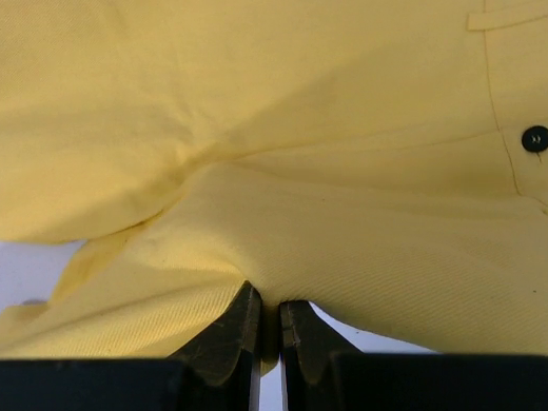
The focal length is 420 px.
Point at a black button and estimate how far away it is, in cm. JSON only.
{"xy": [535, 139], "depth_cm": 29.8}
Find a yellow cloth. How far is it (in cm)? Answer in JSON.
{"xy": [309, 139], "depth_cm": 32.1}
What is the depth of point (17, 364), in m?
0.034
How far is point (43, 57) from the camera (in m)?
0.318
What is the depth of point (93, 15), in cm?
30.6
